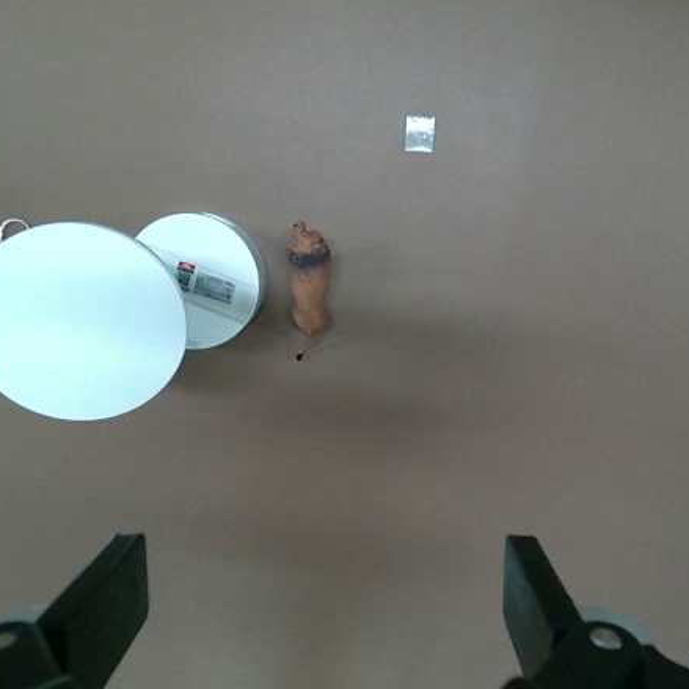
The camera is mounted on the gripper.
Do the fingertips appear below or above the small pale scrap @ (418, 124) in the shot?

The fingertips appear below the small pale scrap @ (418, 124) in the shot.

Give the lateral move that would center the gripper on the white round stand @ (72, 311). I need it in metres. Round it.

Estimate: 0.15 metres to the left.

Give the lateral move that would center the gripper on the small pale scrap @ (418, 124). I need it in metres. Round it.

Estimate: 0.05 metres to the right.

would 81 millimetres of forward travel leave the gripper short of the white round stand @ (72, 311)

Yes

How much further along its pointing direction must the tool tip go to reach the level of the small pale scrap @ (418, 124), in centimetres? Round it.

Looks like 38 centimetres.

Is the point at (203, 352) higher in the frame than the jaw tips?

Yes.

